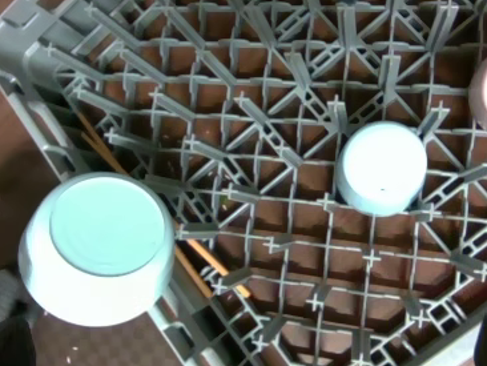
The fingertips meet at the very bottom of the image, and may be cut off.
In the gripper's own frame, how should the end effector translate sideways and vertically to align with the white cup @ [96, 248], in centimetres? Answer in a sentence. It's 11.3 cm left and 8.8 cm down in the gripper's frame.
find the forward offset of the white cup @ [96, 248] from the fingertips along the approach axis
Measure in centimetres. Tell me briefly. Estimated 18.5 cm.
